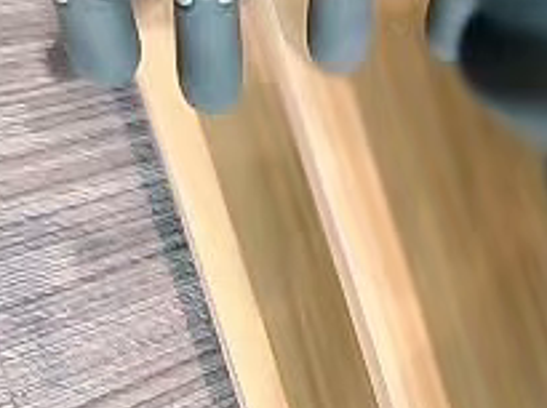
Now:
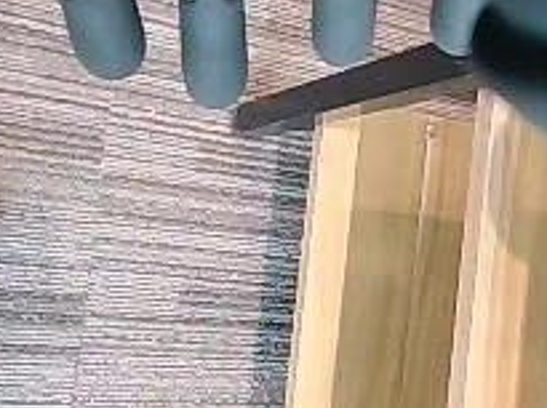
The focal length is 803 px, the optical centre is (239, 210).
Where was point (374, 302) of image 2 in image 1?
[251, 183]
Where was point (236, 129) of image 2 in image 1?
[57, 74]
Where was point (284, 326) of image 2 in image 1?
[185, 245]
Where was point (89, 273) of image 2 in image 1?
out of view
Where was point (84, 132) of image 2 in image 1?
out of view
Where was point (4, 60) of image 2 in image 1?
out of view
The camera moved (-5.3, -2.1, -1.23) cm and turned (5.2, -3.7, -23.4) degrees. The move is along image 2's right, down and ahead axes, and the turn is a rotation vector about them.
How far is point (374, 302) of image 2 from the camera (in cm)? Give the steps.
Same point in image 1: (251, 183)
Lens distortion: small
Without the rotation = (251, 183) rotated by (-5.2, 3.7, 23.4) degrees = (297, 271)
Shift in x = 297 - 374 = -77 px
Pixels from centre = 297 - 239 = 58 px
Depth = (focal length · move right - pixels from centre · move ahead) / shift = (803 · (-5.3) - 58 · (-1.23)) / (-77) = (-4255.9 - (-71.34)) / (-77) = -4184.56 / (-77) = 54.3 cm
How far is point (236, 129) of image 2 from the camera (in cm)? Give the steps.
Same point in image 1: (57, 74)
Lens distortion: small
Without the rotation = (57, 74) rotated by (-5.2, 3.7, 23.4) degrees = (164, 98)
Shift in x = 164 - 236 = -72 px
Pixels from centre = 164 - 239 = -75 px
Depth = (focal length · move right - pixels from centre · move ahead) / shift = (803 · (-5.3) - (-75) · (-1.23)) / (-72) = (-4255.9 - 92.25) / (-72) = -4348.15 / (-72) = 60.4 cm
